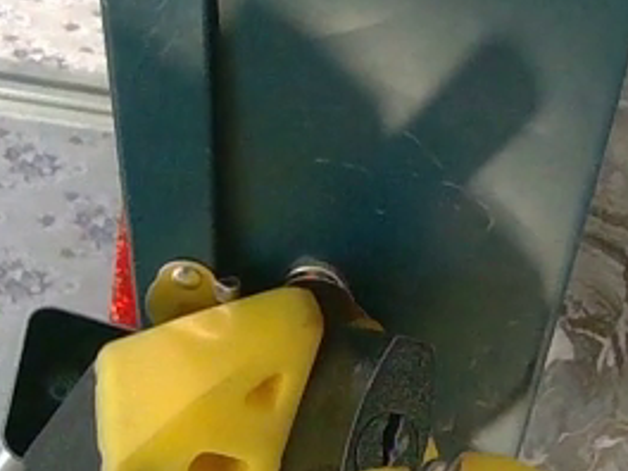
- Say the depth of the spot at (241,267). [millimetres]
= 148
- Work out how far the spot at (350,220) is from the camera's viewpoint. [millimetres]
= 139
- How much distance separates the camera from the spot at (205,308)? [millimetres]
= 149
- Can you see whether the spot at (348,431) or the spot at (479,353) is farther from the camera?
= spot at (479,353)
